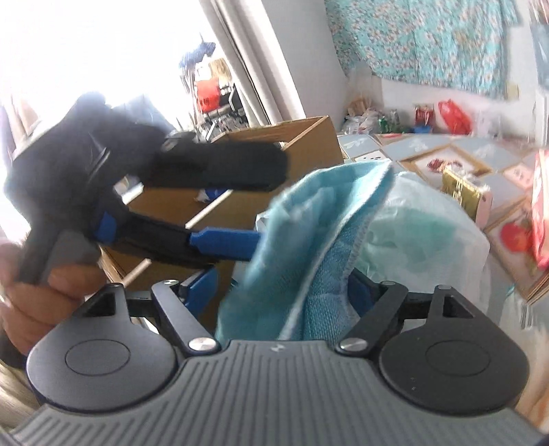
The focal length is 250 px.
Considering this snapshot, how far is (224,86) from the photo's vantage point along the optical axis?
2.390 m

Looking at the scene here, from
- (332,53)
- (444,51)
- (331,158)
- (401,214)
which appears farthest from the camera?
(332,53)

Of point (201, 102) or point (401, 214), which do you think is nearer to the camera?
point (401, 214)

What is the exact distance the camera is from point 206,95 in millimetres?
2134

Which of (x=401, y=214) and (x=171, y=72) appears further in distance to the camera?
(x=171, y=72)

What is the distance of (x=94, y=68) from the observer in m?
1.864

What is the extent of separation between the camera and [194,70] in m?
2.408

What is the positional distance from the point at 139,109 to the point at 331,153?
2.492 metres

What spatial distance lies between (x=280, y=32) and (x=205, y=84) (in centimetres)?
101.1

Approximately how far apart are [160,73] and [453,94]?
2.801m

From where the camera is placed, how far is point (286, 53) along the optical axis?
1.437 metres

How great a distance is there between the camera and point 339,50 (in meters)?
1.711

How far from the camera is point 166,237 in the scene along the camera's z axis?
147mm

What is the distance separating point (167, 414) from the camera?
0.037 meters

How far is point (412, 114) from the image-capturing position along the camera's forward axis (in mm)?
1640

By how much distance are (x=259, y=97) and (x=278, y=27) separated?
1.726 ft

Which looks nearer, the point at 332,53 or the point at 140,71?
the point at 332,53

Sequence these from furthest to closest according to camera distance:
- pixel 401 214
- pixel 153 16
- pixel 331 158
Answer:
pixel 153 16, pixel 331 158, pixel 401 214

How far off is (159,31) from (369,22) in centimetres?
228.9

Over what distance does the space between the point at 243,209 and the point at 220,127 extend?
184.4 centimetres

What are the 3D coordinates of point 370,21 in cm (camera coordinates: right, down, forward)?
(66.1, -133.7, 136.9)

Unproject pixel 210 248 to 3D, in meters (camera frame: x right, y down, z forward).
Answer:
(-0.042, 0.024, 0.157)

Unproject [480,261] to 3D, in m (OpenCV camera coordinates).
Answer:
(0.161, 0.041, 0.155)
